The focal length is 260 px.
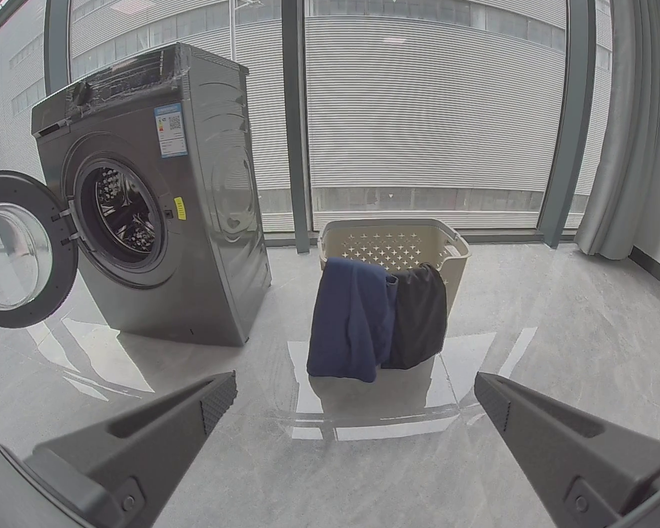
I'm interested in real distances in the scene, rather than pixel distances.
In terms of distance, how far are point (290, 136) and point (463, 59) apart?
3.036 ft

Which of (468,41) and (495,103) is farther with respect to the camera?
(495,103)

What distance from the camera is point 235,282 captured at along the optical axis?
0.742 meters

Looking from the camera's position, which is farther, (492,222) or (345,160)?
(492,222)

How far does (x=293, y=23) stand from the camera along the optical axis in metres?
0.787

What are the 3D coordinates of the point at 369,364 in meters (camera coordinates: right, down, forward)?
(0.098, 0.256, 0.635)

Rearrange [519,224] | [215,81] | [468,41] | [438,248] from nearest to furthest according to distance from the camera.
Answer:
[215,81] < [438,248] < [468,41] < [519,224]

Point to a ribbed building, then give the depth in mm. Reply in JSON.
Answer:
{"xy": [428, 90], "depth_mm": 1032}

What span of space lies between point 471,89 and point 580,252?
120.1cm

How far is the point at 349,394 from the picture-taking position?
2.195 feet

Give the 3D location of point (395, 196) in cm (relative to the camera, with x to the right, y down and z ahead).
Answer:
(35.4, -36.4, 134.1)

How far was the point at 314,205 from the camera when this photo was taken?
138.7cm

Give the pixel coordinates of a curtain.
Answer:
[620, 62]

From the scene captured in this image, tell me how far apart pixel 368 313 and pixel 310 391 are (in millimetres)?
296

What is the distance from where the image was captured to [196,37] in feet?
2.947

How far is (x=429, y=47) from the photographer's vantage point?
3.009 ft

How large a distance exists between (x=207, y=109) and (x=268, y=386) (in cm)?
74.1

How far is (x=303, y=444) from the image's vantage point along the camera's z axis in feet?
1.829

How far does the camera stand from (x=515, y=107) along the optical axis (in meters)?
1.026
